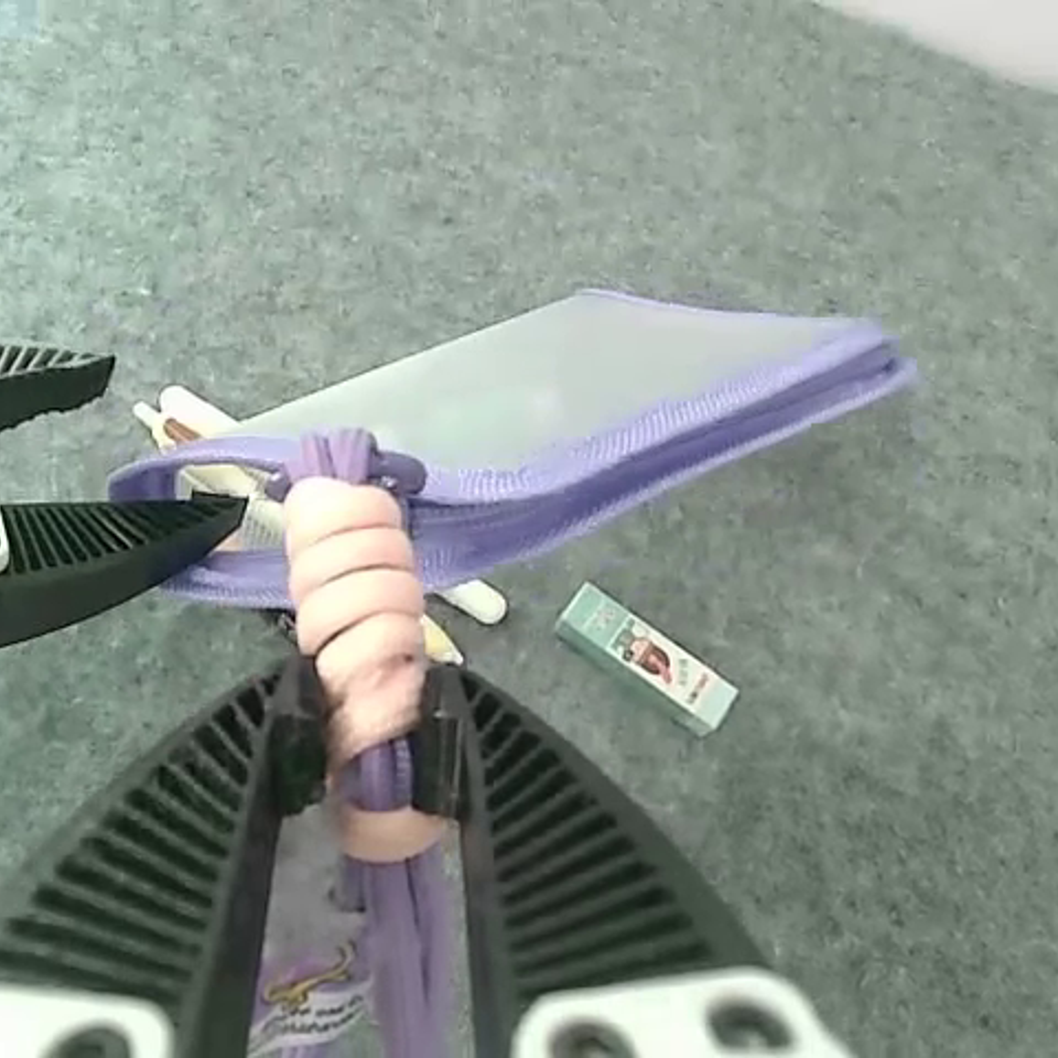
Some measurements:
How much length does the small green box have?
5.9cm
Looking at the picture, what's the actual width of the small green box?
2.1cm
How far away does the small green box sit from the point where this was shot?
31.9cm
